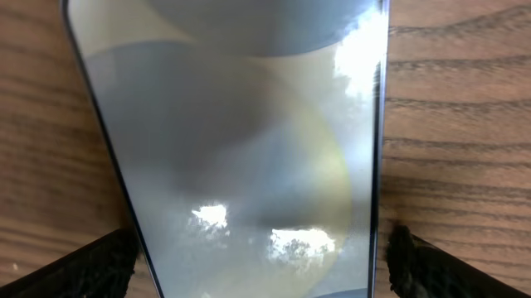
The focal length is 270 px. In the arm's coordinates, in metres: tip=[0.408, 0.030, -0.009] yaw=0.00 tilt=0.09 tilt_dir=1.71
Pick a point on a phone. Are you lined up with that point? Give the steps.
Phone: at (235, 83)
Where the gripper would land: (263, 244)
Offset right in the picture: about -0.008 m
Offset up in the picture: about 0.056 m
Picture right, in the arm's axes = (cos(yaw), sin(yaw)) = (cos(0.00), sin(0.00)) = (1.000, 0.000)
Picture up, in the arm's axes = (-sin(yaw), cos(yaw)) = (0.000, 1.000)
Move = offset right * picture right + offset up * picture up = -0.008 * (1.000, 0.000) + 0.056 * (0.000, 1.000) = (-0.008, 0.056) m
New position = tip + move = (0.408, 0.030) + (-0.008, 0.056) = (0.400, 0.086) m
Distance to move = sqrt((-0.008)^2 + 0.056^2) = 0.057 m
Lined up (within 0.02 m)? 0.057 >= 0.02, so no
